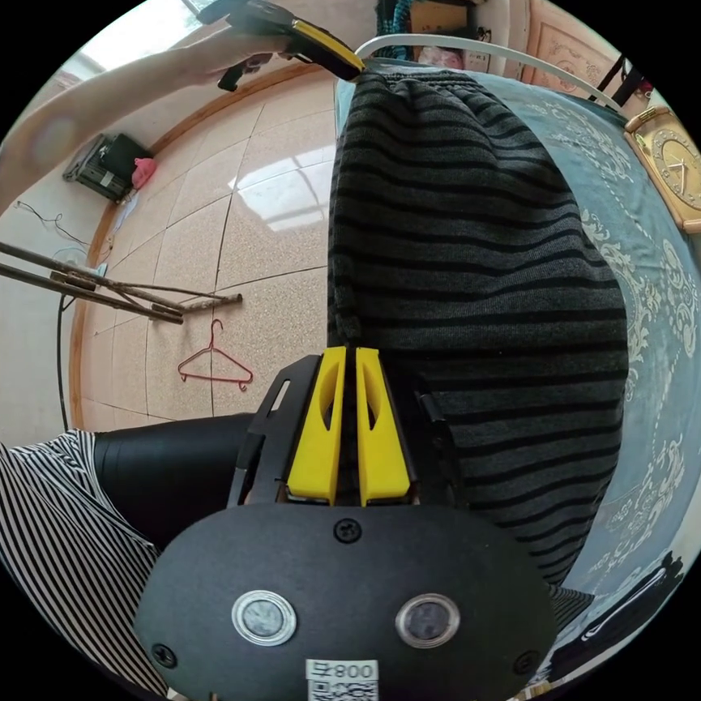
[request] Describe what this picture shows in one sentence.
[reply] A black and yellow gripper holds the edge of a dark striped garment lying on a blue patterned cloth, with a second gripper at the garment's top and a tiled floor off to the left.
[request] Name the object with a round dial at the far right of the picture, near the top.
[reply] A gold-coloured clock
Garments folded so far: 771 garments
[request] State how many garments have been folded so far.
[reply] 771 garments have been folded so far.
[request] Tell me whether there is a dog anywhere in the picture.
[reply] No, there is no dog in the picture.
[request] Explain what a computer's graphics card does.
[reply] A graphics card processes and produces the images that a computer shows on its display.
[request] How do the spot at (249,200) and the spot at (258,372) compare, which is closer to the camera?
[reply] the spot at (258,372)
